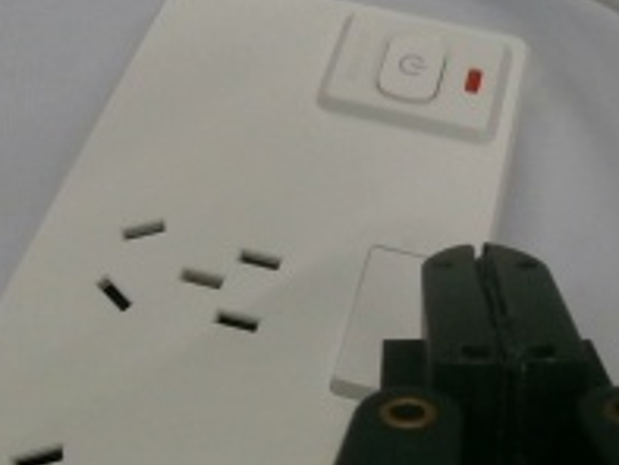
What's the depth of the spot at pixel (51, 32) in this frame? 196 millimetres.
What is the depth separation between the spot at pixel (416, 463) and the spot at pixel (444, 102), the farther of the two? 81 millimetres.
i need the depth for the spot at pixel (457, 391) 76 millimetres.
Camera-to-spot at pixel (120, 300) range? 129 millimetres.
Give the depth of the spot at pixel (416, 331) relative to the camera. 121 millimetres.
Work out how far the spot at pixel (479, 218) is from the camera's viewpoint. 132 millimetres.
What is the direct line distance between the spot at pixel (444, 102) and the spot at pixel (479, 218)? 28 millimetres.
